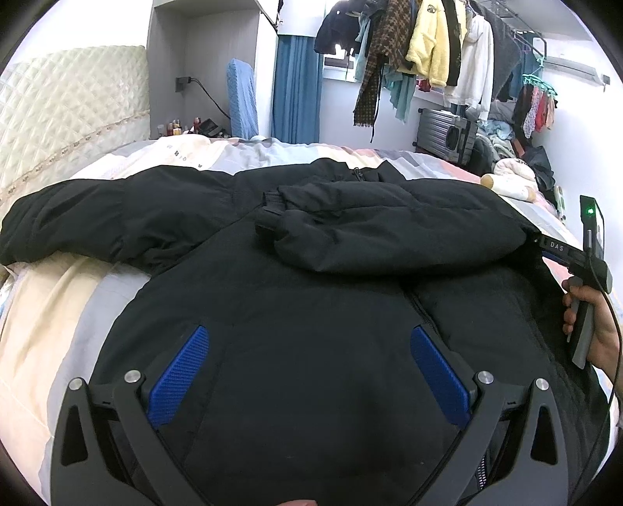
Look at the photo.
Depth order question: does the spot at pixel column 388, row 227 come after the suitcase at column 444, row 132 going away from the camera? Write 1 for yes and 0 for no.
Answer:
0
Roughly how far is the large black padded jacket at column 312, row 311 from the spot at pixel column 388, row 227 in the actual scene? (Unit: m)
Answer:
Best guess: 0.116m.
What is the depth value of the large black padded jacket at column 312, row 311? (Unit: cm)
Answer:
18.8cm from the camera.
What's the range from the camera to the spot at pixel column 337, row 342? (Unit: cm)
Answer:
The spot at pixel column 337, row 342 sits about 16.5cm away.
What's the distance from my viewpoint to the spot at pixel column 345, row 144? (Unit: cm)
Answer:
Somewhere near 201.9cm.
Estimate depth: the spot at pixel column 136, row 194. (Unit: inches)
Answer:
The depth is 9.9in.
